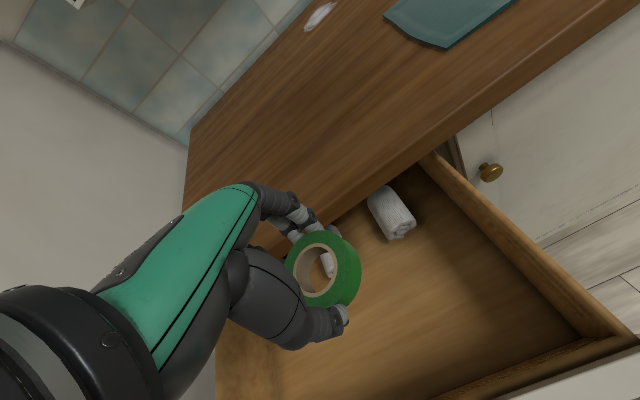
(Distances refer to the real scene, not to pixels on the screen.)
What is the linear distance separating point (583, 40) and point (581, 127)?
8.59 inches

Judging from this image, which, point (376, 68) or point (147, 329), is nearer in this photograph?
point (147, 329)

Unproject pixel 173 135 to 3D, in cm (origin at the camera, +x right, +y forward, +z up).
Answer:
(-48.1, 78.3, 21.2)

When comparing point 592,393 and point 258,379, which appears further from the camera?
point 258,379

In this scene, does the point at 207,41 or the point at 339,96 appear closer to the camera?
the point at 339,96

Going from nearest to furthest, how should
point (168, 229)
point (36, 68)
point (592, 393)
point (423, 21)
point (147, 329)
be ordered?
point (147, 329) → point (168, 229) → point (592, 393) → point (423, 21) → point (36, 68)

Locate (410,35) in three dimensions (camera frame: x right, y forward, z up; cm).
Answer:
(12.7, 33.5, 23.1)

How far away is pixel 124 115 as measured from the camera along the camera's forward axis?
2.283ft

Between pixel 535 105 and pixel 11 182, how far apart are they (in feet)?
2.626

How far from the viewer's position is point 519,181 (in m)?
0.445

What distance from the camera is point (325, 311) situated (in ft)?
0.456

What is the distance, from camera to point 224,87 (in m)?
0.729

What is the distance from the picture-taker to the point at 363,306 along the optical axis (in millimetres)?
407

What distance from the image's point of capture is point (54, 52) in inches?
22.33

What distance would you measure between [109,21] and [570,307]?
957 millimetres

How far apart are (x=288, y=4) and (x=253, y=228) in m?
0.747

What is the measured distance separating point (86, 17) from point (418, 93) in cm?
75.6

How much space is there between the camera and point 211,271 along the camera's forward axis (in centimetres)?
8.1

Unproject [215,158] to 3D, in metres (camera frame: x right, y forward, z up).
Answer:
(-0.246, 0.562, 0.098)

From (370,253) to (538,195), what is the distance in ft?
1.322

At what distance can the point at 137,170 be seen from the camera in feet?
2.015

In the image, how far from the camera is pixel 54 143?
489 mm

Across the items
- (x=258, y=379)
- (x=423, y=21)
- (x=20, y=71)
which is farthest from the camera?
(x=20, y=71)
